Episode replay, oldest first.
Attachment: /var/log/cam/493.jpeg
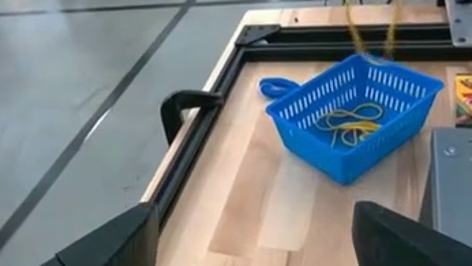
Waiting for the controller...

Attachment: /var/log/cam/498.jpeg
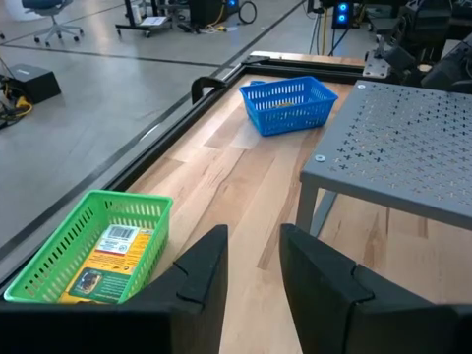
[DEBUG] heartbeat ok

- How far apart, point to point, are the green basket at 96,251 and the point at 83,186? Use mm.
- I'd say 1666 millimeters.
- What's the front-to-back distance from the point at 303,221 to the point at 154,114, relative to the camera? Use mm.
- 2190 millimeters more distance.
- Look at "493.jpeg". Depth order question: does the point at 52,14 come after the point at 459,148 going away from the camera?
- yes
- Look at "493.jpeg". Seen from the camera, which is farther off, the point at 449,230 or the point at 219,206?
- The point at 219,206 is more distant.
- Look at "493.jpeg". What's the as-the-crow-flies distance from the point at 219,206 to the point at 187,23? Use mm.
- Close to 2531 millimeters.
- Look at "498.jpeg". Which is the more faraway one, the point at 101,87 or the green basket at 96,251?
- My answer is the point at 101,87.
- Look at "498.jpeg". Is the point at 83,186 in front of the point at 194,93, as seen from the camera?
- no
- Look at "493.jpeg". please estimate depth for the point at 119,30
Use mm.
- I'd estimate 2936 millimeters.
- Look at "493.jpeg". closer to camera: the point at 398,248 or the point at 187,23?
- It's the point at 398,248.
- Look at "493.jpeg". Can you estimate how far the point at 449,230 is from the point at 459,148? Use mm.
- They're about 65 millimeters apart.
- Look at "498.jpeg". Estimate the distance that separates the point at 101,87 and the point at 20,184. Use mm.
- Somewhere around 1428 millimeters.
